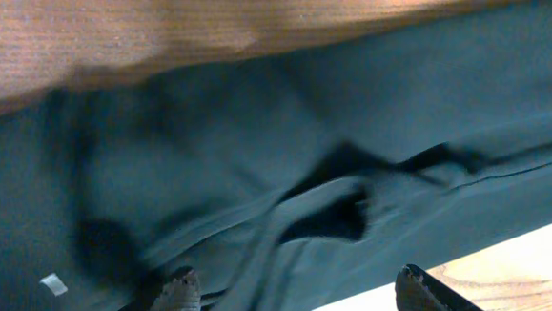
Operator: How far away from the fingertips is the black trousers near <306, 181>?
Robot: 3.4 inches
